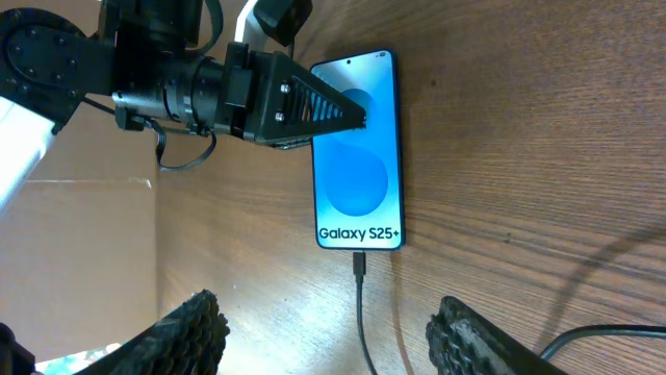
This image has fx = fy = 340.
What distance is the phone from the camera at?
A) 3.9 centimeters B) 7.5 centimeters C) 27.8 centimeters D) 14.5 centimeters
C

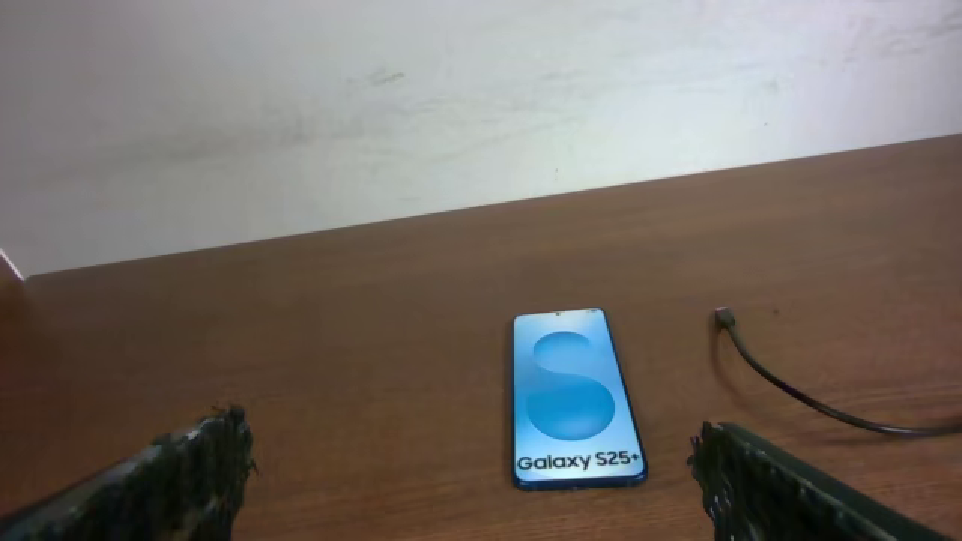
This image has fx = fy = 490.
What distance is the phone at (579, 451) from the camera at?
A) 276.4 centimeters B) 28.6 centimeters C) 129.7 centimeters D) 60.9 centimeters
B

